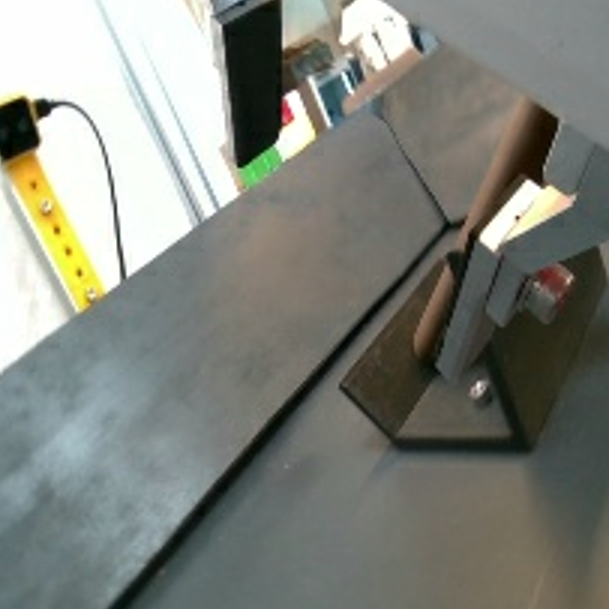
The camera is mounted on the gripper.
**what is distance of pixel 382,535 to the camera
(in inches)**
8.5 in

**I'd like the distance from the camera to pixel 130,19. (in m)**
0.583 m

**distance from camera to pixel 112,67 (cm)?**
59.1 cm

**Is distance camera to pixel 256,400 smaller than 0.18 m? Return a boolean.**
false

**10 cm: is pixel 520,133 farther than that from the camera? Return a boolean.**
true

